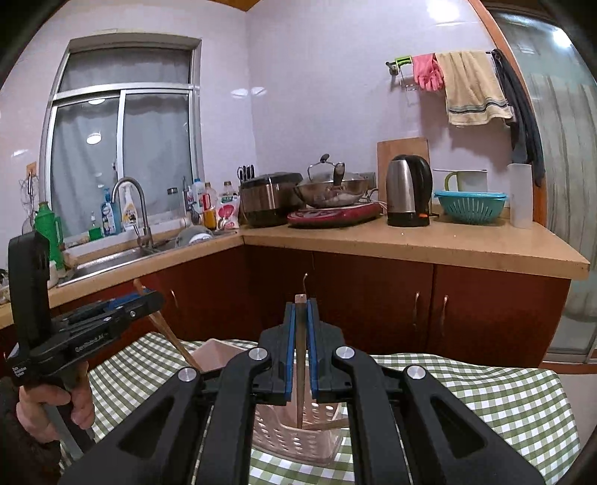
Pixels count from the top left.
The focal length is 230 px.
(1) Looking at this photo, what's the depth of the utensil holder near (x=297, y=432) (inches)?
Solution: 7.1 in.
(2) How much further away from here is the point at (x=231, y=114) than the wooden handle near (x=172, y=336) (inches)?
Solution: 46.3 in.
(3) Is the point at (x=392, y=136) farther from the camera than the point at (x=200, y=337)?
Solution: Yes.
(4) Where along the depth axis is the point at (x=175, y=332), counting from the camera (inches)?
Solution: 28.1 in.
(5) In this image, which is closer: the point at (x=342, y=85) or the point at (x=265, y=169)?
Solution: The point at (x=342, y=85).
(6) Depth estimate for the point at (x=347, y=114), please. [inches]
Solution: 41.1 in.
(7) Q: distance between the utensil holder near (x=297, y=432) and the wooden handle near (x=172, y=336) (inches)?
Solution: 6.9 in.
